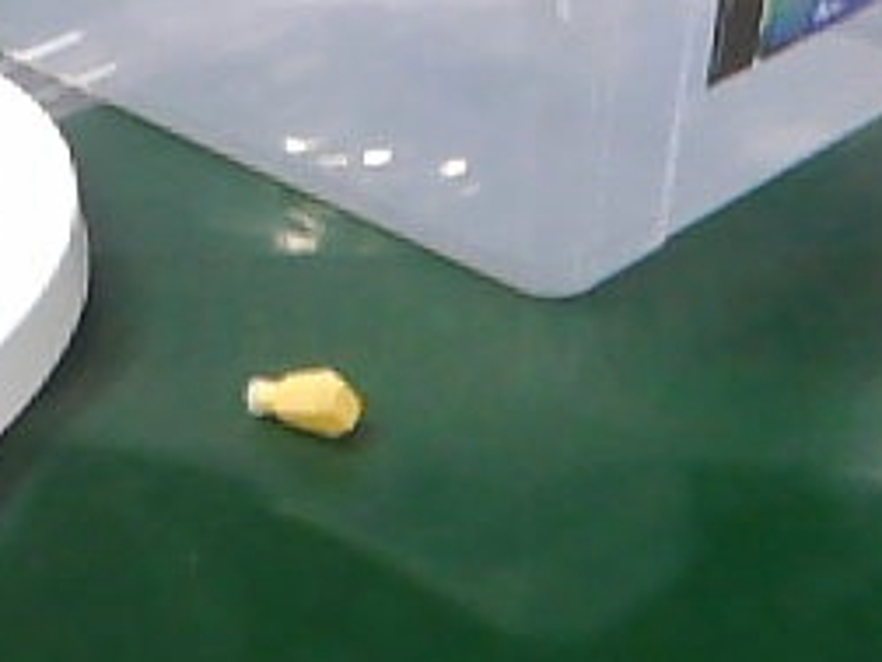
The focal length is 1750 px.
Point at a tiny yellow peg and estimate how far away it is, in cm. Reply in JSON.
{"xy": [313, 404], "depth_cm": 67.7}
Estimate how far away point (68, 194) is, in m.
0.75
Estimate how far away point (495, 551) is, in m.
0.62
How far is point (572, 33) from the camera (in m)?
0.67
